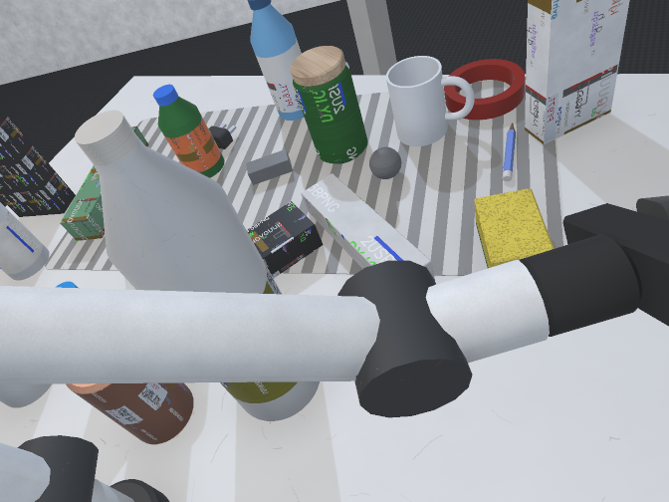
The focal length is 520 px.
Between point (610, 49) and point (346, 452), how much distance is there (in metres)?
0.50

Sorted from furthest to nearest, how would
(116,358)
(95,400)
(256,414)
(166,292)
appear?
(256,414) → (95,400) → (166,292) → (116,358)

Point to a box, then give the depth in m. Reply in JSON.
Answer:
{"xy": [3, 158], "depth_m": 0.716}

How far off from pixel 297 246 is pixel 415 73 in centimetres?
28.0

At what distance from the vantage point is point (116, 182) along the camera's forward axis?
0.30 m

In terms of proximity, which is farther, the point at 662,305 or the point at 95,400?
the point at 95,400

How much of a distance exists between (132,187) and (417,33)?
2308mm

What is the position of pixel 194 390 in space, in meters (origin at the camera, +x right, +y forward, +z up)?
(-0.145, 0.530, -0.144)

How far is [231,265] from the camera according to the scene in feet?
1.13

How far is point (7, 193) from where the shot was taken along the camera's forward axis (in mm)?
778

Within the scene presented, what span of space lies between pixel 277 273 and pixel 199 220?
0.931 feet

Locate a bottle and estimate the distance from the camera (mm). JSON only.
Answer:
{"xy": [187, 132], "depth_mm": 699}

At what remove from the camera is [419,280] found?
0.27 m

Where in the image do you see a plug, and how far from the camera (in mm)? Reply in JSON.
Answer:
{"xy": [222, 135], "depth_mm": 779}

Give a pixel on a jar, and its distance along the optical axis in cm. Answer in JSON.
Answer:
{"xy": [330, 104], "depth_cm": 62.6}

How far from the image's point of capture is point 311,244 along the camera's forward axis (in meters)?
0.60

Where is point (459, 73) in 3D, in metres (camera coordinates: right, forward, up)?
(0.172, 0.725, 0.245)

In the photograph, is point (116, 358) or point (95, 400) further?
point (95, 400)

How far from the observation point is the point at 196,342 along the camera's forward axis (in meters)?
0.23

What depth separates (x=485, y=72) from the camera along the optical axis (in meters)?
0.73

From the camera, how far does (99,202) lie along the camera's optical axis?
72.9 cm
